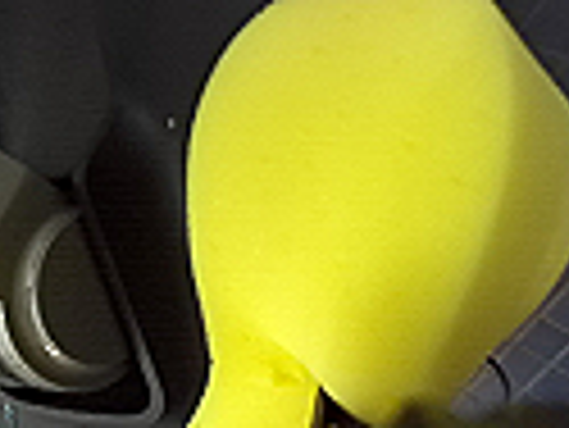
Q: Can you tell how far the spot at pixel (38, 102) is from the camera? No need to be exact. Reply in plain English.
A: Depth: 34 centimetres.
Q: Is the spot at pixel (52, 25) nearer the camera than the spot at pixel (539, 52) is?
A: yep
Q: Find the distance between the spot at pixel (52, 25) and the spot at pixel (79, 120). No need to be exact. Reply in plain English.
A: About 8 centimetres, straight-line.
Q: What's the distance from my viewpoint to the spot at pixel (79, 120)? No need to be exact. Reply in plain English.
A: Its depth is about 33 centimetres.
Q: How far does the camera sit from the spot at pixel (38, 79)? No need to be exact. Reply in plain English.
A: Its depth is about 34 centimetres.
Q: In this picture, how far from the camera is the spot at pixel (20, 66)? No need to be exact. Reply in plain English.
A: Its depth is about 34 centimetres.
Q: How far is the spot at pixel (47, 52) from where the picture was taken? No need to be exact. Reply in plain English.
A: 33 centimetres from the camera.
